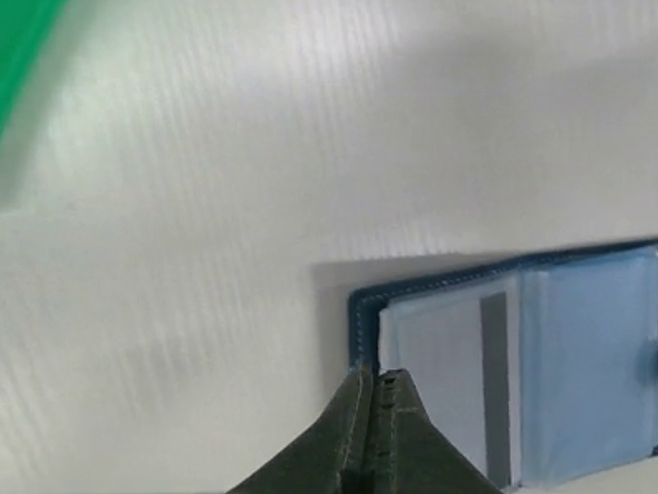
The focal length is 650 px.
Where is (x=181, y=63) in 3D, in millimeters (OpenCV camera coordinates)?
(-45, -56, 213)

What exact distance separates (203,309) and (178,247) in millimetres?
22

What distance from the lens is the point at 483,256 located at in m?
0.248

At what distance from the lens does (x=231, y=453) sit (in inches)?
9.29

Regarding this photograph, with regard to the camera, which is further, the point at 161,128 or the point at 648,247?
the point at 648,247

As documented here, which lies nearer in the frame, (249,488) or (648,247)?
(249,488)

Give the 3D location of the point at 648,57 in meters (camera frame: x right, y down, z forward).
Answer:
(0.128, -0.076, 0.252)

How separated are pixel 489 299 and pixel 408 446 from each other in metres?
0.158

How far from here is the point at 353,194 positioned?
23.2cm

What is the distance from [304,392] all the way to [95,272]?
8.2cm

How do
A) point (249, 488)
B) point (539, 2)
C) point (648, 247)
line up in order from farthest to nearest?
1. point (648, 247)
2. point (539, 2)
3. point (249, 488)

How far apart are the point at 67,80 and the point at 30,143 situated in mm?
22

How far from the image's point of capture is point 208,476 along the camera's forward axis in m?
0.235

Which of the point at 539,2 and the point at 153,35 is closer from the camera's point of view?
the point at 153,35

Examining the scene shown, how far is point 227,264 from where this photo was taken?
226 millimetres

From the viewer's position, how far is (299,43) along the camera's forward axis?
220mm

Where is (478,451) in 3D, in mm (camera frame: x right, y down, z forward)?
(61, 83, 254)

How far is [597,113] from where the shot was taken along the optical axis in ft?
0.820

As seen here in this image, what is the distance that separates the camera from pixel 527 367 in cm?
25.7

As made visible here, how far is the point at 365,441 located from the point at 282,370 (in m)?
0.140

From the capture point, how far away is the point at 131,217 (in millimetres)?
217

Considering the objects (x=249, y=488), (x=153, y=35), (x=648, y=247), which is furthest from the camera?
(x=648, y=247)

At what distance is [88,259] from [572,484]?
223mm
